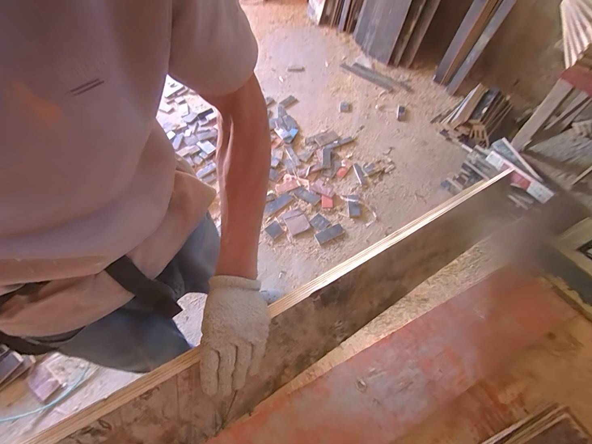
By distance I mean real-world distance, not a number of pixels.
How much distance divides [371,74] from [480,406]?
221.6 centimetres

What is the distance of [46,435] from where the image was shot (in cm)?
30.4

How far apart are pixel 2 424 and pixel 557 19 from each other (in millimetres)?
2866

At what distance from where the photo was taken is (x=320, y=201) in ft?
5.390

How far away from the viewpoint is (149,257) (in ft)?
1.302

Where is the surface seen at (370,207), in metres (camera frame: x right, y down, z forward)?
(0.421, -0.081, 1.603)

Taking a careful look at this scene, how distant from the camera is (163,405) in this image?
350 millimetres

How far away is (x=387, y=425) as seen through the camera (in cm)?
52.2

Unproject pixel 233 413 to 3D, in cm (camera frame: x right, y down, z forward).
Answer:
(-9.3, 28.5, 42.0)

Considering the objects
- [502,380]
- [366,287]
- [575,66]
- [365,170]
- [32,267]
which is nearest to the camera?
[32,267]

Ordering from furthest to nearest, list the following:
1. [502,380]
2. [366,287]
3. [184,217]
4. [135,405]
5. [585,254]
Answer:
1. [585,254]
2. [502,380]
3. [366,287]
4. [184,217]
5. [135,405]

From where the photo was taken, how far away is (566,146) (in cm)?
160.2

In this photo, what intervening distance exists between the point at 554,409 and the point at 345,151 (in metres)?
1.568

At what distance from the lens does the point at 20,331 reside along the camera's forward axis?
368 mm

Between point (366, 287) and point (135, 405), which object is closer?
point (135, 405)

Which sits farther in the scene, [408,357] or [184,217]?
[408,357]

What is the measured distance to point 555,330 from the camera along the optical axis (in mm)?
609

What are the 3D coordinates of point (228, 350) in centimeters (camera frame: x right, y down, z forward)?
(-8.4, 16.1, 35.3)

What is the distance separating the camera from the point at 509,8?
1484 millimetres

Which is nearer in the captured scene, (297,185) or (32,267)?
(32,267)

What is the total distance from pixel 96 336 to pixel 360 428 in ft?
1.584

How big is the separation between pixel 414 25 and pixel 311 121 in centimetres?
94.8

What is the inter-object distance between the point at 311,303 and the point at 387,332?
302 mm
